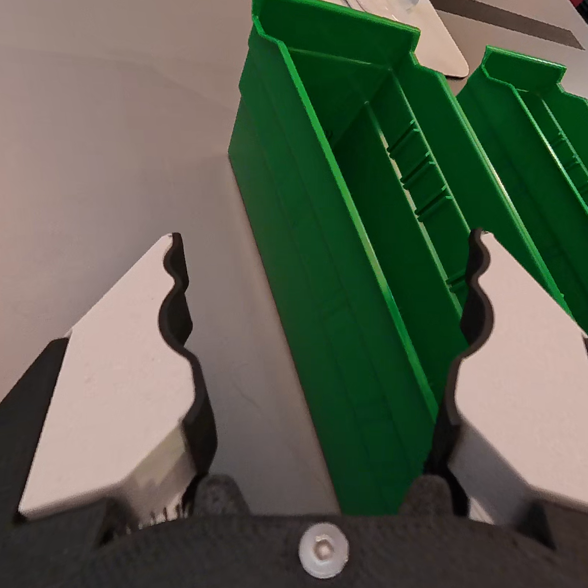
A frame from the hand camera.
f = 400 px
Does the camera see the spot at [419, 208] at a greater distance than the spot at [344, 447]? Answer: yes
Does the camera see the spot at [547, 115] at a greater distance than the spot at [34, 400]? Answer: yes
Does the camera see the smooth matt grey table located at [28, 127] at a greater distance than the spot at [564, 49]? Answer: no
Does the camera see the spot at [394, 420] at a greater distance than the spot at [246, 167]? Answer: no
In the actual world, the spot at [344, 447] is how far from the smooth matt grey table located at [28, 127]? Measure in cm. A rough figure will do. Answer: 23
